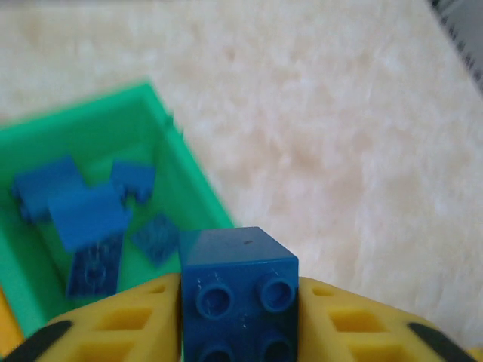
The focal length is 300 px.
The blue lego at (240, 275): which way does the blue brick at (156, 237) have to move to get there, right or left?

Right.

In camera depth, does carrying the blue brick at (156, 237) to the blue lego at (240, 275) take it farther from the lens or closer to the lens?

Closer.

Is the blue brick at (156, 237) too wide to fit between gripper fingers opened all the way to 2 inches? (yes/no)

No.

